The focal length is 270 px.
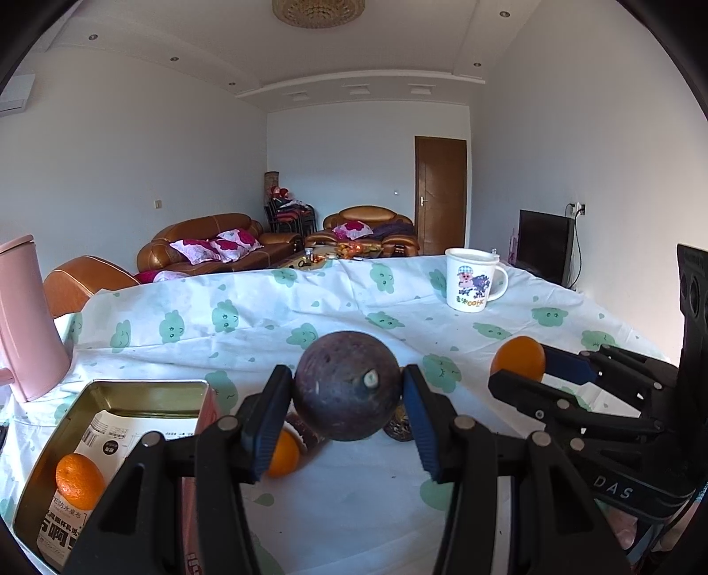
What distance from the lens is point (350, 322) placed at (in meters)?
0.385

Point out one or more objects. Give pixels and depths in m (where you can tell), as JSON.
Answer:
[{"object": "orange fruit", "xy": [517, 359], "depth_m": 0.133}, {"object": "open metal tin", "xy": [110, 424]}, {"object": "dark purple round fruit", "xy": [347, 385], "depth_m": 0.098}]

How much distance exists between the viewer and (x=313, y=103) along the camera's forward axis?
146.32 inches

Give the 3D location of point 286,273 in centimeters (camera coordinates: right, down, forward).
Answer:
(-10.3, -5.2, 46.1)

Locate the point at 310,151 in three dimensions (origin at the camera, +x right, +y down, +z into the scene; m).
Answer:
(-0.612, -2.591, 4.111)

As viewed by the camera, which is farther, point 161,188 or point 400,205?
point 400,205

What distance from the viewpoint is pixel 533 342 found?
0.450 feet

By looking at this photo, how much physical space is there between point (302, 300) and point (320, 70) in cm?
394.8

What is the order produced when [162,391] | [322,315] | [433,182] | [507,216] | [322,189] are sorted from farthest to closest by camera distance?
[322,189], [433,182], [507,216], [322,315], [162,391]

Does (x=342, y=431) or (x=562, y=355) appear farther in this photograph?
(x=562, y=355)

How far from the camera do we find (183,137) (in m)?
2.351

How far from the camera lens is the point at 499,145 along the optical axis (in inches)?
98.86

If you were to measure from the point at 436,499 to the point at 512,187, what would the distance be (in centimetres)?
316.9

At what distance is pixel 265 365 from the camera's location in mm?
301

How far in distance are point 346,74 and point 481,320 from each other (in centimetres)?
399.9

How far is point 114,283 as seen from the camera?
899mm

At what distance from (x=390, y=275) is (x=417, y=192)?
4101mm

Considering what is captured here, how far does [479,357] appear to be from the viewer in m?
0.305
